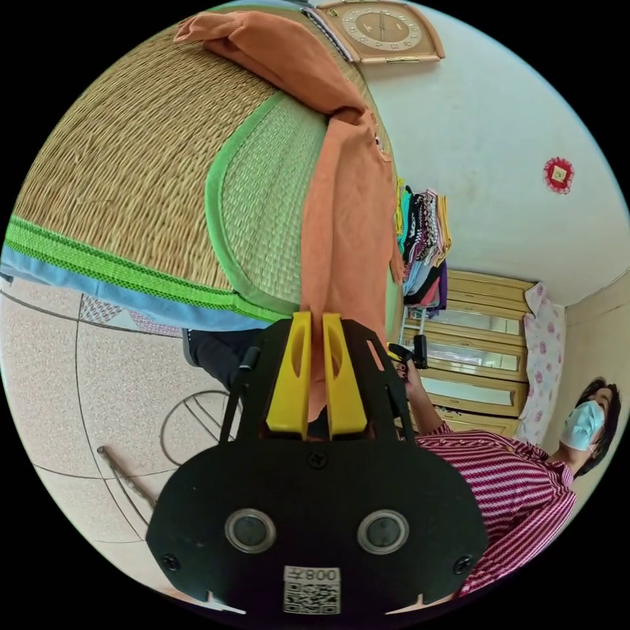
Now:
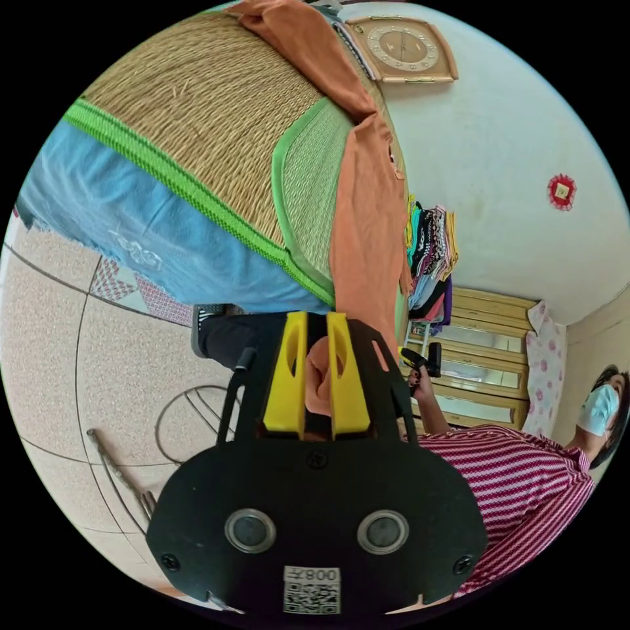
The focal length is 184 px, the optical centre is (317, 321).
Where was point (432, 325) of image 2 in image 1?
[429, 309]
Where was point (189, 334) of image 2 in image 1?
[180, 344]
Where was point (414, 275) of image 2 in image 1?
[406, 262]
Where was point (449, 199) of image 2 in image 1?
[440, 182]
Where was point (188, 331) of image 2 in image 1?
[179, 342]
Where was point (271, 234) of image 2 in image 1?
[213, 281]
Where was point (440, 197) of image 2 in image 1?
[430, 180]
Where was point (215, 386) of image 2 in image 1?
[213, 390]
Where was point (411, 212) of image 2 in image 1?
[401, 197]
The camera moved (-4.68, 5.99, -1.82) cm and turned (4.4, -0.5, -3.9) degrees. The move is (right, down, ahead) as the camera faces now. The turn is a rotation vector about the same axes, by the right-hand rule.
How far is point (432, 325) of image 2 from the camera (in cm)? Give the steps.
Same point in image 1: (429, 309)
Lens distortion: too large to triangulate
Depth by eye: about 196.9 cm
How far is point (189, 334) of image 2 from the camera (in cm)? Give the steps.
Same point in image 1: (180, 344)
Lens distortion: too large to triangulate
Depth by eye: about 73.0 cm
